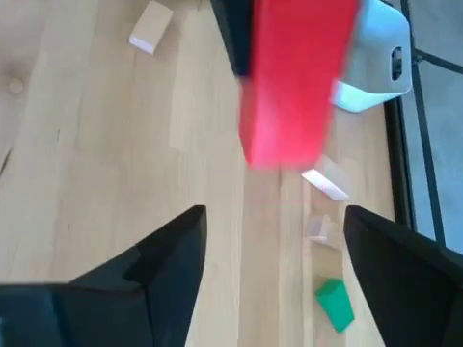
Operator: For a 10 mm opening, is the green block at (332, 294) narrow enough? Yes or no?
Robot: no
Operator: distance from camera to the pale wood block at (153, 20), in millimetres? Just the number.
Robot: 380
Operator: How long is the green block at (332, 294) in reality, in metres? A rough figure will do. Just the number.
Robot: 0.06
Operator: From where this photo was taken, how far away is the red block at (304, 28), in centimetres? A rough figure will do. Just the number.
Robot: 10
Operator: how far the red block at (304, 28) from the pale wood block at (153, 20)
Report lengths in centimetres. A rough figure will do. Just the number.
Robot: 34
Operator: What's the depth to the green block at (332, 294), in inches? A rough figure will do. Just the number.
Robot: 14
